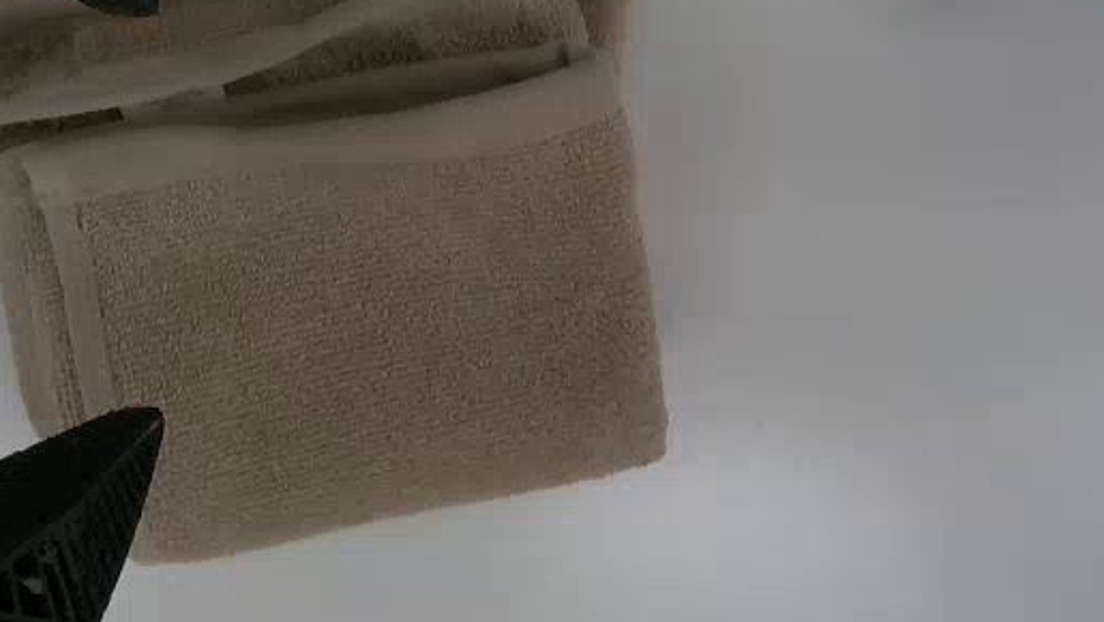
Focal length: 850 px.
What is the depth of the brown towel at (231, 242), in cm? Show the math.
Actual size ≈ 18.1 cm
Endpoints: (2, 291), (629, 158)
Size in pixels = √((629 − 2)² + (291 − 158)²) = 641 px
Distance from the camera = focal length × actual size ÷ size in pixels = 850 × 18.1 ÷ 641 = 24.0 cm
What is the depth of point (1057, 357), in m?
0.342
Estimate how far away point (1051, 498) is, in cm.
36.6
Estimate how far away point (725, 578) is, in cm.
34.3
